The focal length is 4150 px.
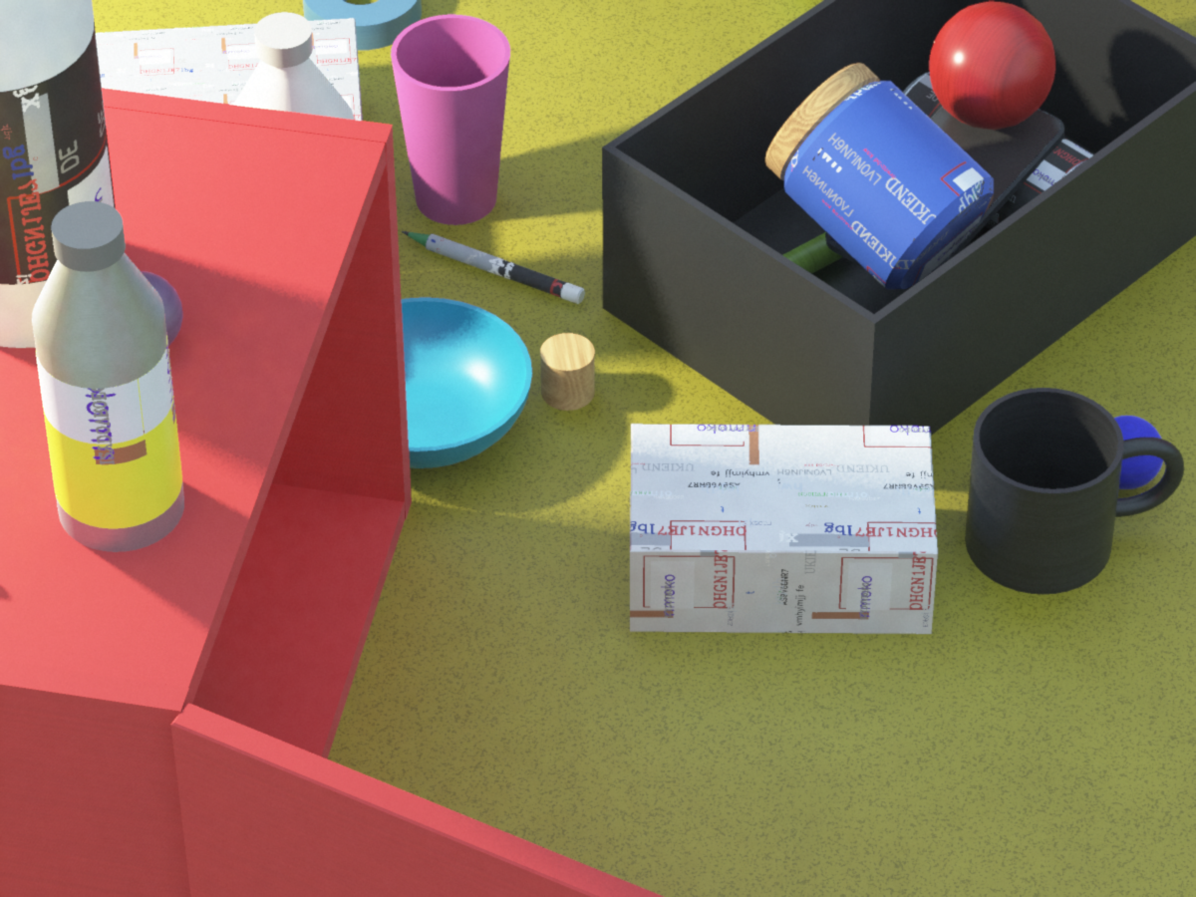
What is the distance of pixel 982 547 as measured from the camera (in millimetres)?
2186

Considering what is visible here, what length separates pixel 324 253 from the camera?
198.2 centimetres

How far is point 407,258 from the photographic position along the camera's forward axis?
2374 millimetres

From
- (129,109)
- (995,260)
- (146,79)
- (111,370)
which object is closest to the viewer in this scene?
(111,370)

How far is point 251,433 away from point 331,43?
572 mm

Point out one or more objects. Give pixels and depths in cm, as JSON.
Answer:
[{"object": "box", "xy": [781, 529], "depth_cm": 213.4}, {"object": "pen", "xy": [499, 266], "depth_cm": 235.7}]

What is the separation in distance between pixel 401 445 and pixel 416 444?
0.075 meters

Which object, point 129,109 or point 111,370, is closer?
point 111,370

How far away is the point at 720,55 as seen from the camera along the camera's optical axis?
2502mm

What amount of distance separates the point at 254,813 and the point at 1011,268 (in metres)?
0.639

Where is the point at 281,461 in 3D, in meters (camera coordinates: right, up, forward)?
(-0.169, -0.007, 2.214)

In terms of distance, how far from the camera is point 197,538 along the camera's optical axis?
6.064 ft

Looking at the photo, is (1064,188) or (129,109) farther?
(1064,188)

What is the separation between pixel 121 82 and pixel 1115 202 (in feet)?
1.890

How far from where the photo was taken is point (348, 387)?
7.100 ft

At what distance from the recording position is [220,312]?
6.407ft

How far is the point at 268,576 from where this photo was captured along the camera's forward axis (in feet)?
7.148

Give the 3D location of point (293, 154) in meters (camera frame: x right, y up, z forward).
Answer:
(-0.149, 0.144, 2.033)
